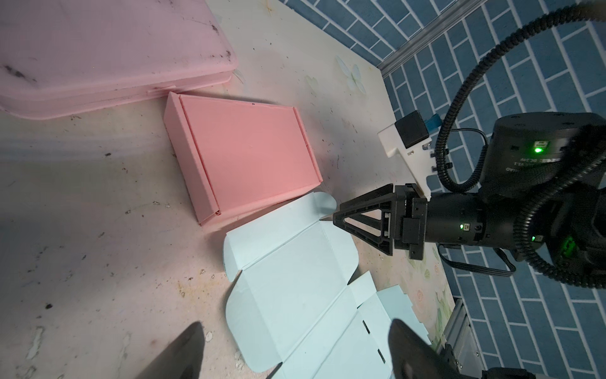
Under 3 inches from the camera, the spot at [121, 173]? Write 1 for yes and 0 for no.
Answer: 0
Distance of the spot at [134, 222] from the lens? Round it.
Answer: 7 inches
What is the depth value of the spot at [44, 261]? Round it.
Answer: 5 inches
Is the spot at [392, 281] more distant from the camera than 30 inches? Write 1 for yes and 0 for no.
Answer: 0
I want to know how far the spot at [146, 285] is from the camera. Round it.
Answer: 7 inches
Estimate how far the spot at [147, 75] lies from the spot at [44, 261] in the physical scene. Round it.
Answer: 6 inches
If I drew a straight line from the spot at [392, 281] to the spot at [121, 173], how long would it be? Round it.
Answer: 18 inches
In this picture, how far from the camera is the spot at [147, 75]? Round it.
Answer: 7 inches
